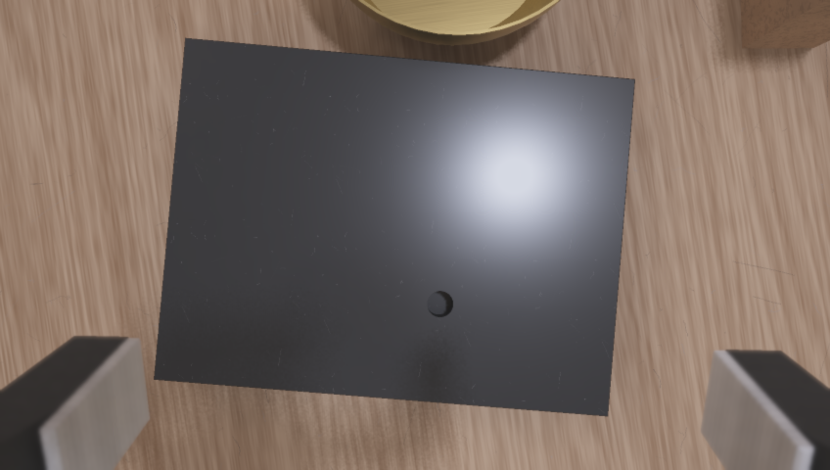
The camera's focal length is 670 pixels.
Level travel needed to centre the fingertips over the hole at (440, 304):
15mm
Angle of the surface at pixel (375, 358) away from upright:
90 deg
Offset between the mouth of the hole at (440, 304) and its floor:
13mm
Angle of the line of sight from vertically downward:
2 deg
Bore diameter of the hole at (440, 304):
12mm
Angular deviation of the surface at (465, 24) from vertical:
90 deg
